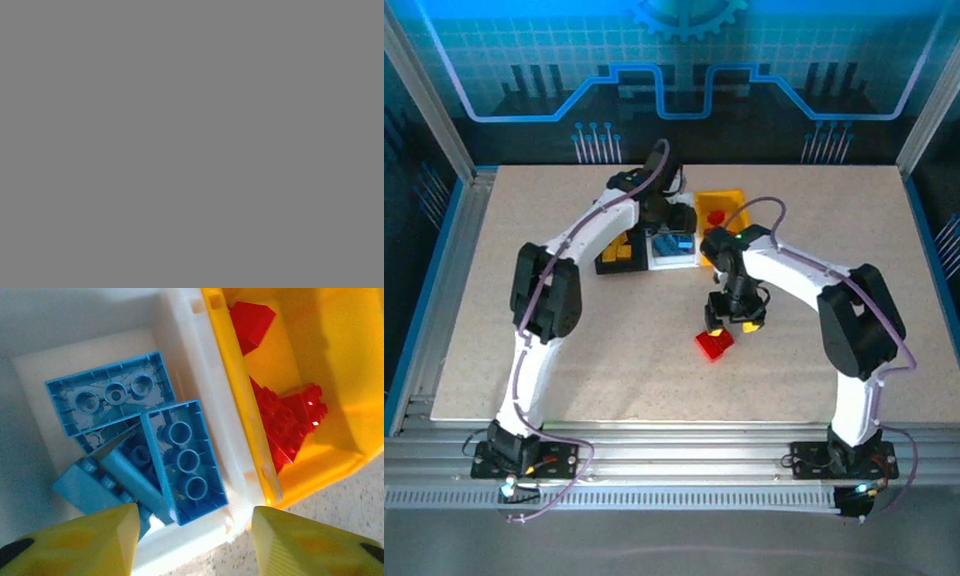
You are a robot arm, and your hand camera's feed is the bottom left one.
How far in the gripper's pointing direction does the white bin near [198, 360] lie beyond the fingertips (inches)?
The white bin near [198, 360] is 2 inches ahead.

